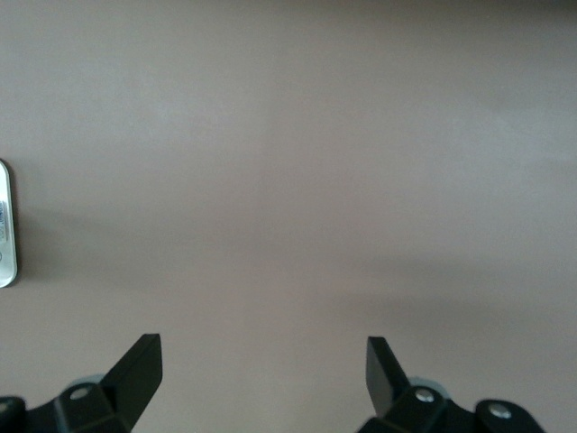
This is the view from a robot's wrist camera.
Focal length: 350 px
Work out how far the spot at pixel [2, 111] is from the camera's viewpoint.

55.2 cm

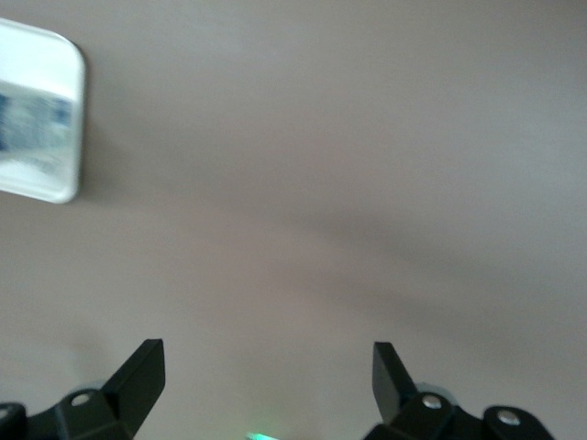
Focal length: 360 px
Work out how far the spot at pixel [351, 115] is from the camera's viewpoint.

46.5 cm

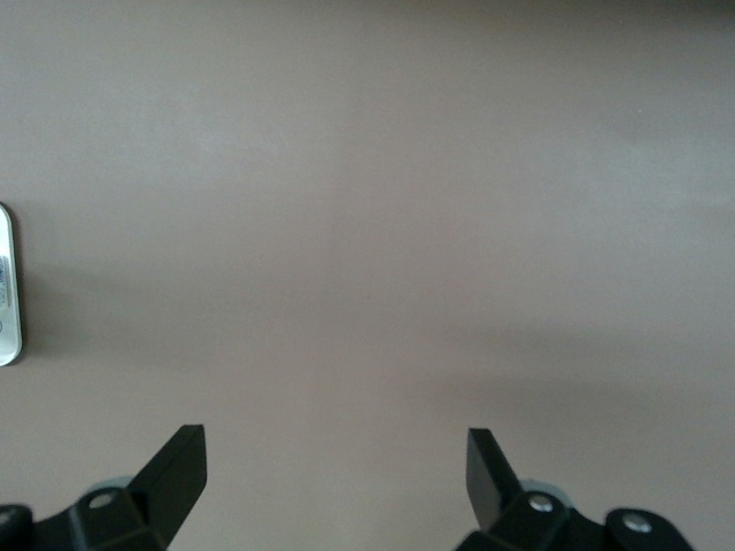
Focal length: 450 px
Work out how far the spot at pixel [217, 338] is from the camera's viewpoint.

58.5 cm

